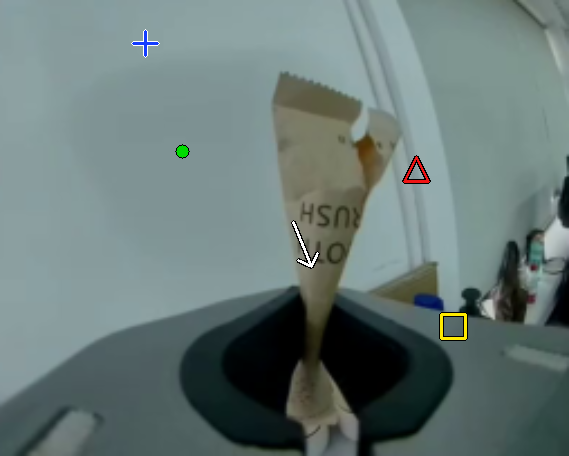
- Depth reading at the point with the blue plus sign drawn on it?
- approximately 23.8 centimetres
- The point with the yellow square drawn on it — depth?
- approximately 6.2 centimetres
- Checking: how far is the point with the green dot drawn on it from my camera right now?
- approximately 28.7 centimetres
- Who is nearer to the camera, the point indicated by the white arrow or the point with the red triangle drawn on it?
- the point indicated by the white arrow
